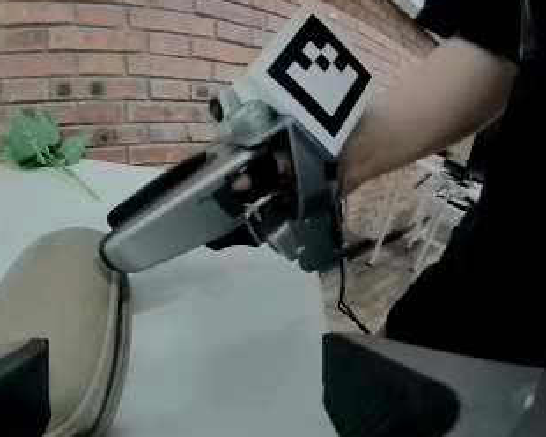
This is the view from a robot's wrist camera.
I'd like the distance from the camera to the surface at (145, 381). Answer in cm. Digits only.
14
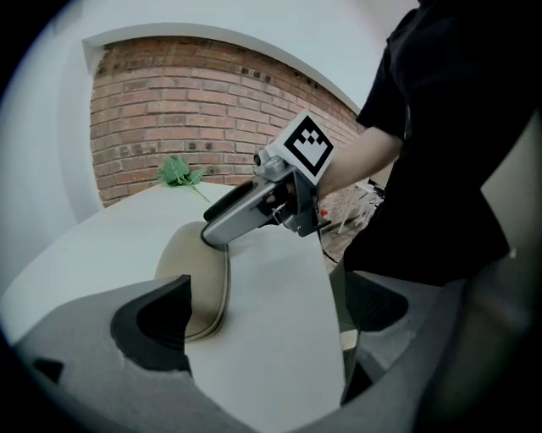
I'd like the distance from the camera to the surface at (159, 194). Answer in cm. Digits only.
35
